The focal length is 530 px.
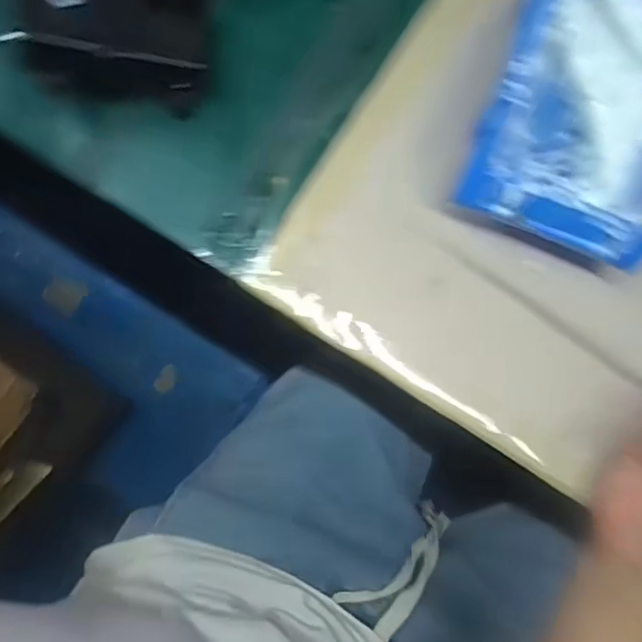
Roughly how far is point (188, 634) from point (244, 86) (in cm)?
35.2

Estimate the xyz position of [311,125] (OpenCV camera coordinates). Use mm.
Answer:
(-6, -132, 370)

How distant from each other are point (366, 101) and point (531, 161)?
0.388 ft

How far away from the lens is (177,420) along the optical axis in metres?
1.020

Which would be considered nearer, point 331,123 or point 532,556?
point 331,123

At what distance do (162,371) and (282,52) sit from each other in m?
0.784

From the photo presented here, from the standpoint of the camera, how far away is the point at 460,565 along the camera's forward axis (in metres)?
0.506

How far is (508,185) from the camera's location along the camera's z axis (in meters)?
0.317

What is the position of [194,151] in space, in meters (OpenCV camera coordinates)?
(-0.084, -0.111, 0.360)

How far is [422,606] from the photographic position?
18.10 inches

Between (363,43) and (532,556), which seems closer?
(363,43)

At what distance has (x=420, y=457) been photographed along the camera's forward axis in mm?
581

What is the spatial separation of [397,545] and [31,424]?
0.442m

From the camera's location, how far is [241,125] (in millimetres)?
365

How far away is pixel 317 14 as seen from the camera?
0.376 metres

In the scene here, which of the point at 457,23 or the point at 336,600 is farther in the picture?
the point at 336,600

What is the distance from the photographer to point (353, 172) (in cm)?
35.7

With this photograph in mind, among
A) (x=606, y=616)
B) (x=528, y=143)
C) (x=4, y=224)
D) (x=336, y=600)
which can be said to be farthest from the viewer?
(x=4, y=224)

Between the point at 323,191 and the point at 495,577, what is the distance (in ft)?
1.239

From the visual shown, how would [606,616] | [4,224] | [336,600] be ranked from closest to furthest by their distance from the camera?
[606,616], [336,600], [4,224]

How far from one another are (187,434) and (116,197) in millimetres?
753

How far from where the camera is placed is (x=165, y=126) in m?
0.359

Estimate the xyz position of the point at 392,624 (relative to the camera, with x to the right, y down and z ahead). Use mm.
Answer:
(61, 258, 441)
